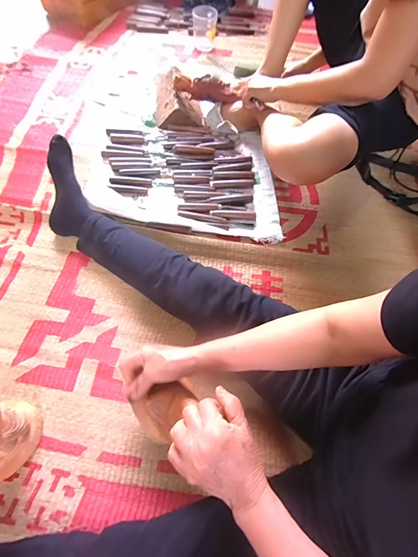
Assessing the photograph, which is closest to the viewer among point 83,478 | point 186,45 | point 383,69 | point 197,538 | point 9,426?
point 197,538

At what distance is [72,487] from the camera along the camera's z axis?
0.466 metres

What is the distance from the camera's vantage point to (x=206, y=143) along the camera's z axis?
0.809m

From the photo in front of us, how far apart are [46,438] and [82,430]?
0.058m

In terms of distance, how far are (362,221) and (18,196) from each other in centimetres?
85.4

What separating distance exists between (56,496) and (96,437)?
0.094 meters

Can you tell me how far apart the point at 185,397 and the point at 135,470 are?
0.166 meters

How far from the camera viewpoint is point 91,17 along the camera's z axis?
40.12 inches

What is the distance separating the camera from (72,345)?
1.866ft

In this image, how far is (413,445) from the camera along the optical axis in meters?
0.228

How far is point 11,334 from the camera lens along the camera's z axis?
57.0 cm

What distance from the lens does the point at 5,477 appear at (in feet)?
1.510

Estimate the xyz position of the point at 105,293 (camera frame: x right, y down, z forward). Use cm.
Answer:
(-22.2, 3.2, 62.6)

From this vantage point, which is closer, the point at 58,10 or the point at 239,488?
the point at 239,488

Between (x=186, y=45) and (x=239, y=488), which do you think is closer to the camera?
(x=239, y=488)

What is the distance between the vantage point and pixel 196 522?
0.387 metres

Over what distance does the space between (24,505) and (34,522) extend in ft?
0.097

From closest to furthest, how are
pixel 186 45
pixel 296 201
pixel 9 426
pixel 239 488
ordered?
pixel 239 488, pixel 9 426, pixel 296 201, pixel 186 45

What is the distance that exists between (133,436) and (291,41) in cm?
105.7

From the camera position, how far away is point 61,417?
0.512m

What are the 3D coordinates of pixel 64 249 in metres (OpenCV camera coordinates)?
(-0.330, -0.066, 0.662)

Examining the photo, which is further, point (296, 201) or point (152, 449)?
point (296, 201)

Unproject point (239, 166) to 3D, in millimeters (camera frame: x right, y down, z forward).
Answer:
(83, -306, 789)
